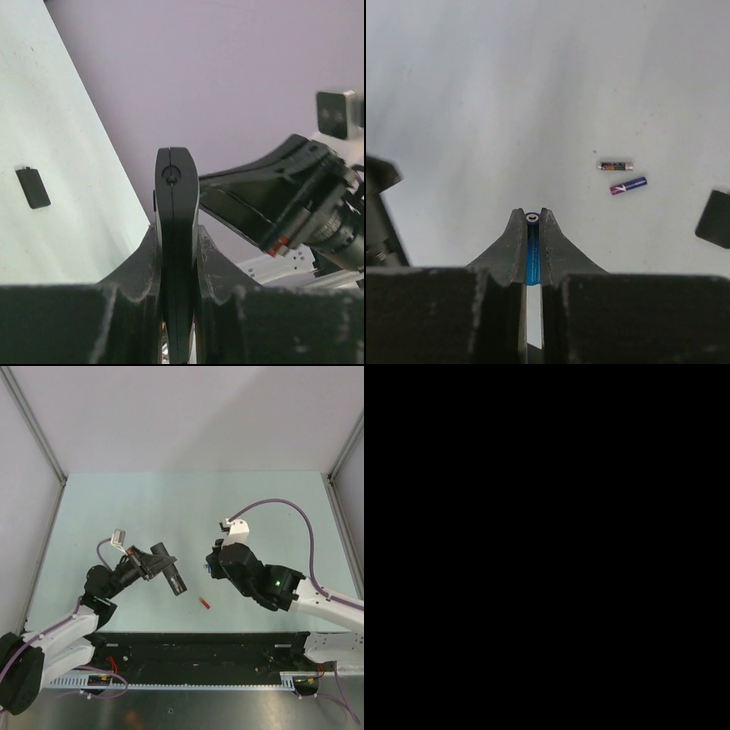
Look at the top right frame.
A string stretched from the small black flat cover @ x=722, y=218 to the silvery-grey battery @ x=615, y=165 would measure thirteen centimetres.
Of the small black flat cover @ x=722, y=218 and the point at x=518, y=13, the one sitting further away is the point at x=518, y=13.
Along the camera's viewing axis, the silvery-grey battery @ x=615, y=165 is thirty-six centimetres out.
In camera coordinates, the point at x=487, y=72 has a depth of forty-four centimetres.
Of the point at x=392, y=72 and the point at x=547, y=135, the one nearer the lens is the point at x=547, y=135.
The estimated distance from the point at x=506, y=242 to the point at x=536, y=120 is thirty-two centimetres.
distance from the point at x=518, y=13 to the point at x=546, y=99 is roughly sixteen centimetres
